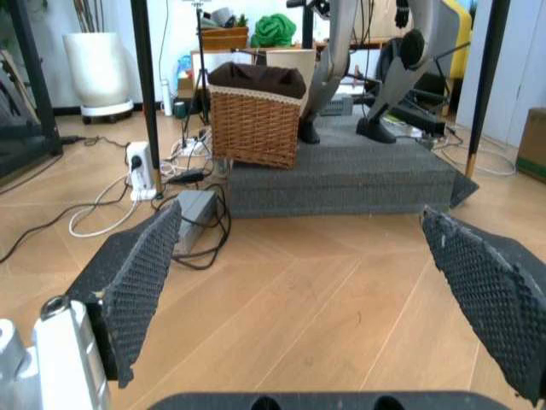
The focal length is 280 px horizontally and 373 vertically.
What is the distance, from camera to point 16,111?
1526 mm

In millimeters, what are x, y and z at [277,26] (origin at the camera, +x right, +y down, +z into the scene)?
(43, -1016, 2100)

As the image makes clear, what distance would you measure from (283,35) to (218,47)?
1.659 ft

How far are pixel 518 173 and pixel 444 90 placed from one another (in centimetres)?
98.7

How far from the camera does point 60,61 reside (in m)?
2.347

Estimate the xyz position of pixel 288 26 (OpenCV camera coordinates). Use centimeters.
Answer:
(13.1, -104.3, 215.6)

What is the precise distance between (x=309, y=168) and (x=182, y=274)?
491 mm

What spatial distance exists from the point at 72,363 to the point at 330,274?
0.692m

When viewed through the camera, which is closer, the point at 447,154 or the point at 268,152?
the point at 268,152

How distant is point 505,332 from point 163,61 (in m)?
2.708

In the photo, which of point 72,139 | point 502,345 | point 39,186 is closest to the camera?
point 502,345

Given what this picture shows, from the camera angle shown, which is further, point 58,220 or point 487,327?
point 58,220

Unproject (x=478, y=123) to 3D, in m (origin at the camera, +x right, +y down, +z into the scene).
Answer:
(0.752, -0.220, 0.997)

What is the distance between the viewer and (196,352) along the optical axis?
0.546 meters

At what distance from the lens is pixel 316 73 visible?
104.2cm

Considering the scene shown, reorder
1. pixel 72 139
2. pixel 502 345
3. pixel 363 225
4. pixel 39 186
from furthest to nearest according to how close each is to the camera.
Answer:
pixel 72 139, pixel 39 186, pixel 363 225, pixel 502 345

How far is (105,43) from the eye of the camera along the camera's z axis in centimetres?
200.2

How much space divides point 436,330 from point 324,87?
2.335 feet

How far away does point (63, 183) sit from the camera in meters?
1.248

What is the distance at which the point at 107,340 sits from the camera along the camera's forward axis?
6.8 centimetres

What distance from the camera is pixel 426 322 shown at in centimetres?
58.3

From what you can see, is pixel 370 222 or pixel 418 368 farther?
pixel 370 222

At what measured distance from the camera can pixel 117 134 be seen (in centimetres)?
188.4
